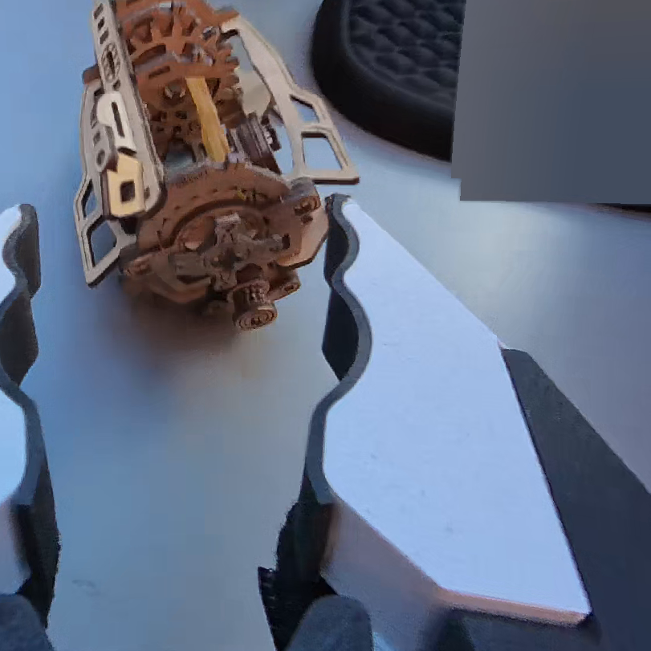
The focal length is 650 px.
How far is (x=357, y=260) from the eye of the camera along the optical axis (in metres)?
0.113

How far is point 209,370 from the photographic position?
0.202 meters

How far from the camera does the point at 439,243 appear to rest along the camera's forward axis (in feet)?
0.865

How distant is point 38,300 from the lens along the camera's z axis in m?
0.192

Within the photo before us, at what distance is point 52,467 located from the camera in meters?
0.170

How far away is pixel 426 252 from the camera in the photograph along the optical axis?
0.259 metres

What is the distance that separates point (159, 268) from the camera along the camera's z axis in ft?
0.560
